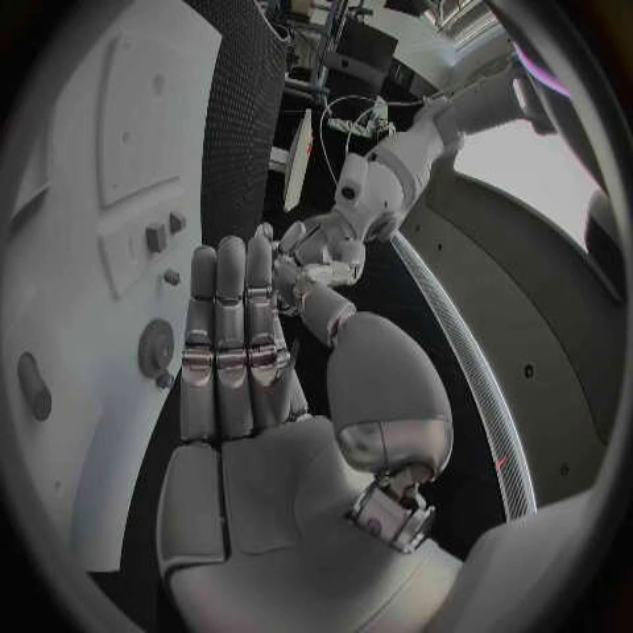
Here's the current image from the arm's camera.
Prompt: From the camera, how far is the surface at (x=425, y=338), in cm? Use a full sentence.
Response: Measured from the camera, the surface at (x=425, y=338) is 145.4 cm away.

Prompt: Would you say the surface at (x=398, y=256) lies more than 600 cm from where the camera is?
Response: No.

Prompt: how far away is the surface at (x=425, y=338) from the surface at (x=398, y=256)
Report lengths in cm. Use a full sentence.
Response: distance from the surface at (x=398, y=256) to the surface at (x=425, y=338) is roughly 154.6 cm

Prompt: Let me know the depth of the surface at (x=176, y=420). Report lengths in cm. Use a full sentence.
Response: The surface at (x=176, y=420) lies at roughly 24.0 cm from the camera.

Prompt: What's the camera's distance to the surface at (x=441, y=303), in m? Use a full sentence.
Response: Relative to the camera, the surface at (x=441, y=303) sits at a depth of 1.728 m.

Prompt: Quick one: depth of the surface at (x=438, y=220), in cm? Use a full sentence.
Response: The surface at (x=438, y=220) lies at roughly 175.4 cm from the camera.

